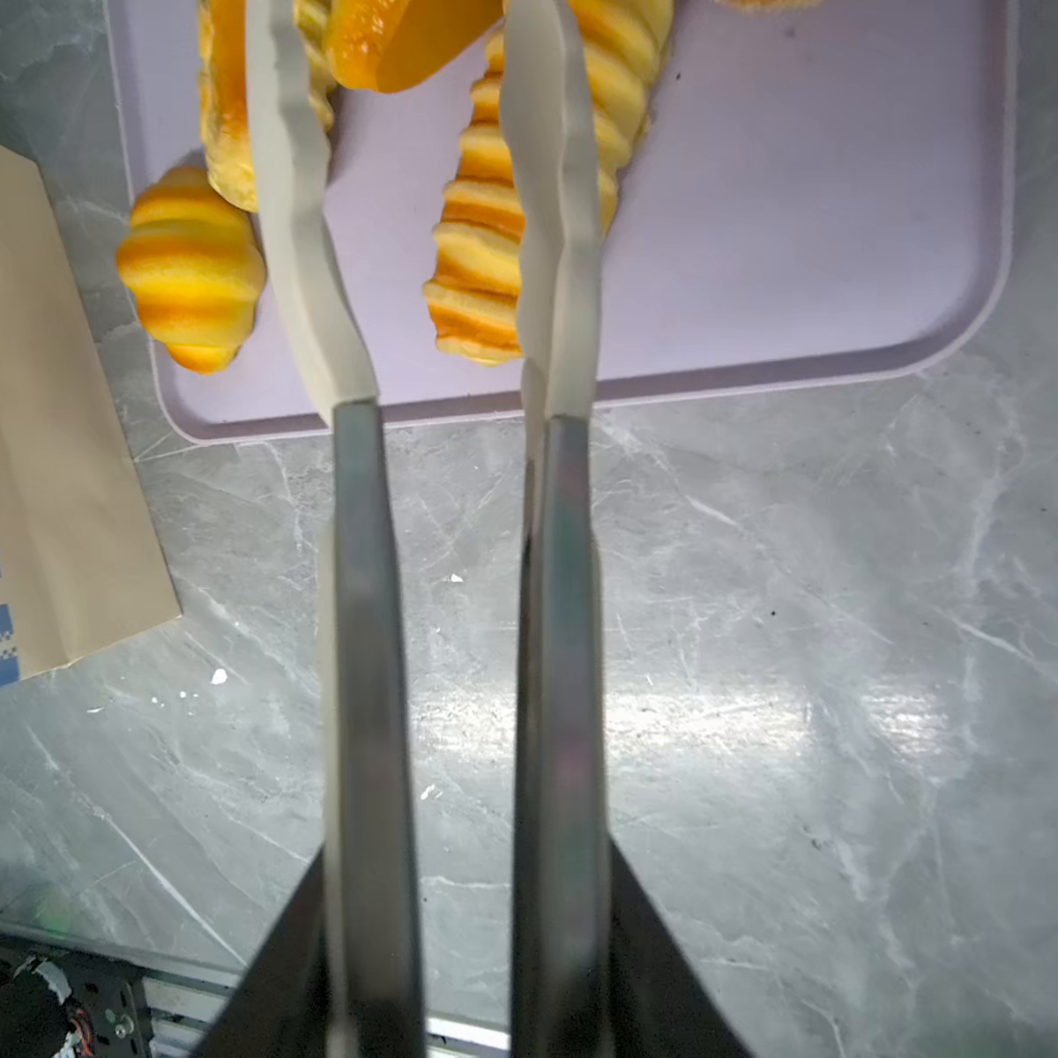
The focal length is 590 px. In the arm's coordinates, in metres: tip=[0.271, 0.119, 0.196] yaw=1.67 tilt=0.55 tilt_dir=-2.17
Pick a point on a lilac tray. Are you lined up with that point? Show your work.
Lilac tray: pixel (805, 258)
Where the gripper would land: (638, 582)
Offset right in the image ~ 0.056 m
Offset up in the image ~ 0.121 m
Image right, in the arm's axes = (cos(yaw), sin(yaw)) = (cos(1.67), sin(1.67)) = (-0.099, 0.995)
Image up, in the arm's axes = (-sin(yaw), cos(yaw)) = (-0.995, -0.099)
Move = offset right * image right + offset up * image up = 0.056 * (-0.099, 0.995) + 0.121 * (-0.995, -0.099) = (-0.126, 0.044) m
Goal = tip + move = (0.271, 0.119) + (-0.126, 0.044) = (0.145, 0.163) m
Distance to move = sqrt((-0.126)**2 + 0.044**2) = 0.133 m
Lined up (within 0.02 m)? 0.133 >= 0.02, so no
